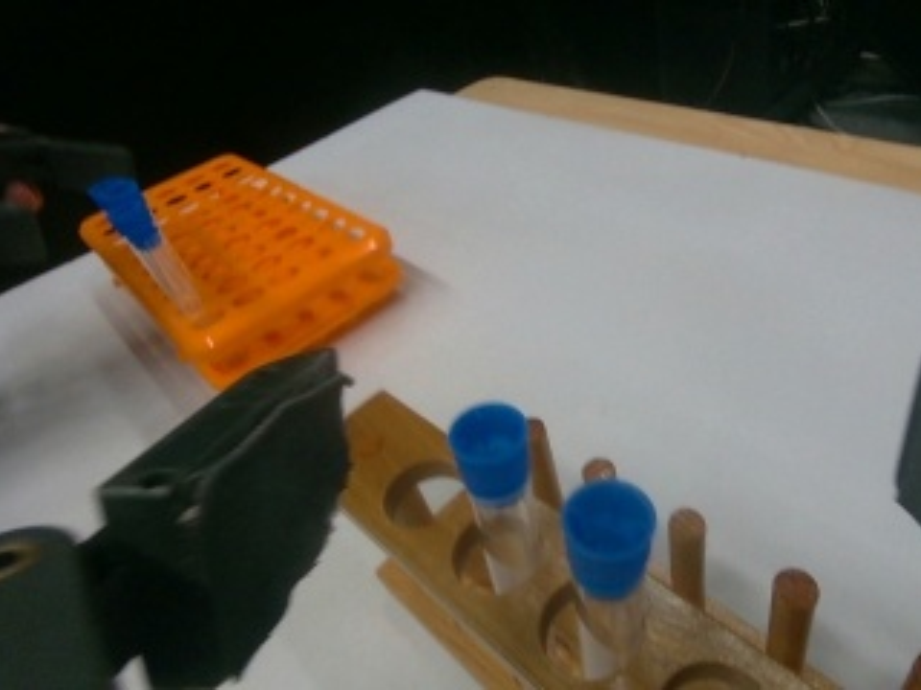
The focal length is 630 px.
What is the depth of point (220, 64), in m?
1.022
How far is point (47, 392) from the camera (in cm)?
38.4
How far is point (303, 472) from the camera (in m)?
0.075
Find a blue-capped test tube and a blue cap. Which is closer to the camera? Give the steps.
Blue-capped test tube: pixel (487, 435), depth ≈ 13.1 cm
Blue cap: pixel (605, 510), depth ≈ 11.1 cm
Comparison: 11.1 < 13.1
Closer to the camera: blue cap
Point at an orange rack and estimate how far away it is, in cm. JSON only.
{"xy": [289, 263], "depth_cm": 35.5}
